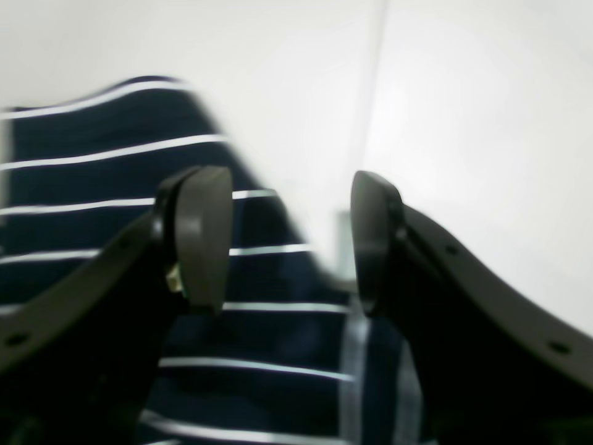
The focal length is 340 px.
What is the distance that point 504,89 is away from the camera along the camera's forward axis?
0.450 feet

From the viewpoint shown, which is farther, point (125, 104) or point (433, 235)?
point (125, 104)

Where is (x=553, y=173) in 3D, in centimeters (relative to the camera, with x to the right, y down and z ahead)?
(10.3, -2.0, 13.8)

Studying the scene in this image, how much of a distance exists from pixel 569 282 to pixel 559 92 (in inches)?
3.02

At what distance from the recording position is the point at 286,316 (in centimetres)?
16.3

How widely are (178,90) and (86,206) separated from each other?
0.08 meters

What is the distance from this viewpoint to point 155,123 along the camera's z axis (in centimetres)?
17.0

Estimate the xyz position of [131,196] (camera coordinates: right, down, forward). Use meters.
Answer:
(-0.088, -0.014, 0.178)

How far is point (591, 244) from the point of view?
0.14 metres

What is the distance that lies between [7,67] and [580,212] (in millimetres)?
294

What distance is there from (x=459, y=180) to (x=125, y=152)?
16.3 centimetres

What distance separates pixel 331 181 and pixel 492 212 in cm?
6.9

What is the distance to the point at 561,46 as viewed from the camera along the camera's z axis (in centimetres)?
13.1

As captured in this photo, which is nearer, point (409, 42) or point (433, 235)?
point (433, 235)

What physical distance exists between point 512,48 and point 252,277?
0.481 feet

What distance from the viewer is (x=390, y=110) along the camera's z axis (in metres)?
0.15

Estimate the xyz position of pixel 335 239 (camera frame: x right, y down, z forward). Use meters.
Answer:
(0.018, 0.008, 0.159)

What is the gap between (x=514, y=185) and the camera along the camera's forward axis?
141 millimetres

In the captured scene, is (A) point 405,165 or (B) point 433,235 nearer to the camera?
(B) point 433,235

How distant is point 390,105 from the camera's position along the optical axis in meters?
0.15

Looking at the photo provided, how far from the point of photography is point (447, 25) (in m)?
0.14
